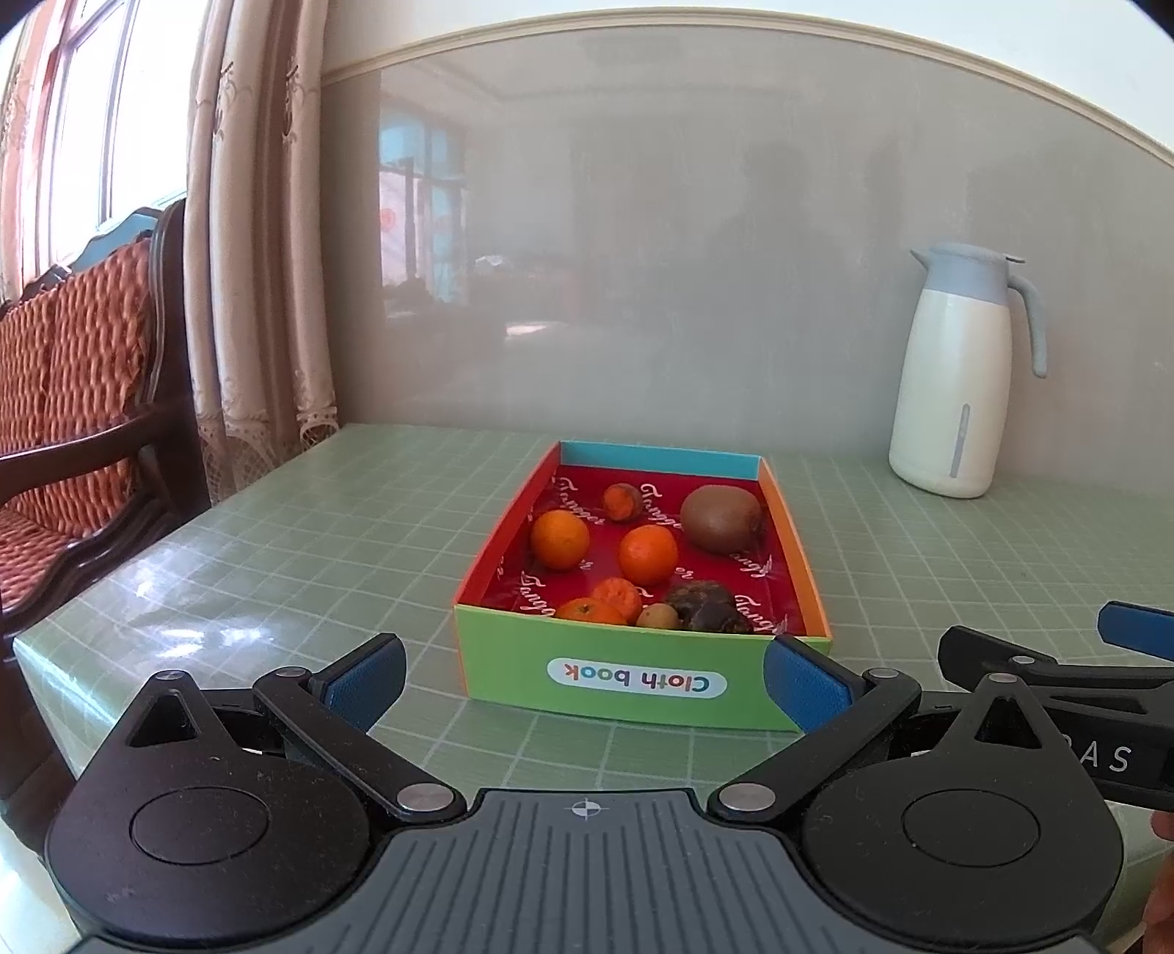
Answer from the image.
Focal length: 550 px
- Between the shallow box and the kiwi at [719, 518], which is further from where the shot was taken?
[A] the kiwi
[B] the shallow box
- A
- Determine whether the kiwi at [719, 518] is narrower than 0.95 in.
[A] No
[B] Yes
- A
- distance the dark wrinkled fruit at [715, 617] and the shallow box at [523, 657]
[A] 1.6 in
[B] 2.5 in
[C] 3.8 in
- C
- Tell me the distance from the camera to the dark wrinkled fruit at [715, 617].
[A] 6.4 in
[B] 10.3 in
- B
